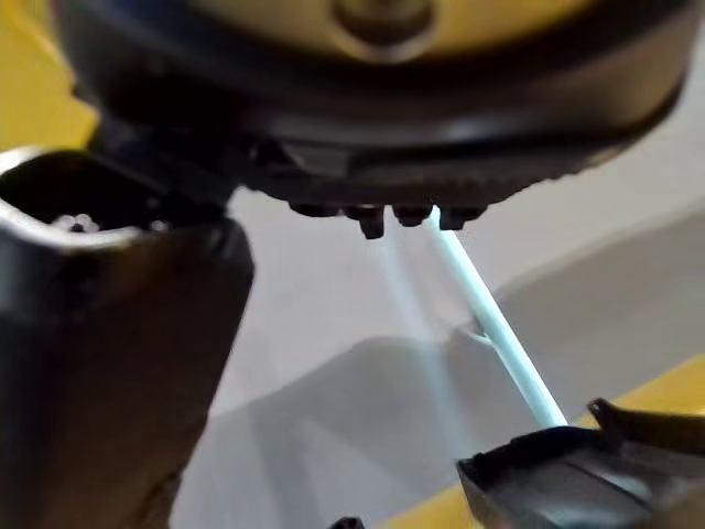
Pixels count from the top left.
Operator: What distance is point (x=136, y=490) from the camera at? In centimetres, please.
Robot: Approximately 5.7 centimetres
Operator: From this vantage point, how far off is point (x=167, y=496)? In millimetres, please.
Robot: Approximately 66 millimetres
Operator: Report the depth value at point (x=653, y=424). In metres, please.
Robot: Approximately 0.094 metres
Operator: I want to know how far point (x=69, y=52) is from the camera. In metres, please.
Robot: Approximately 0.044 metres
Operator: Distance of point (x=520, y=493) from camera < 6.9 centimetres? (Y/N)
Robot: N
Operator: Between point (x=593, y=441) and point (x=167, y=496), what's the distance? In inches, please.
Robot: Approximately 4.5 inches
